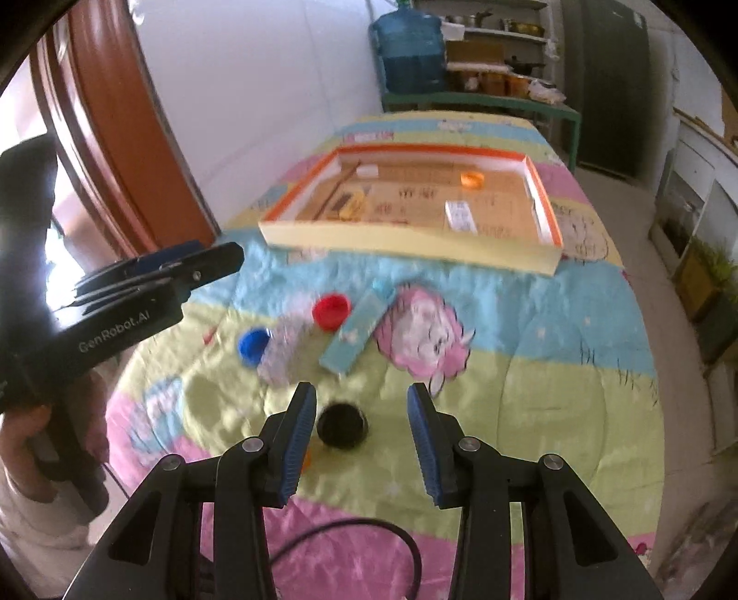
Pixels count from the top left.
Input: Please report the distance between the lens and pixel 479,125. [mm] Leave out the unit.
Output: 515
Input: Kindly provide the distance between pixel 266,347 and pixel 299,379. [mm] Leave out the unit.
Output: 42
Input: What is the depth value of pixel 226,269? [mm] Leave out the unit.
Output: 150
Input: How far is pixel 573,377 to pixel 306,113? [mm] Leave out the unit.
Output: 638
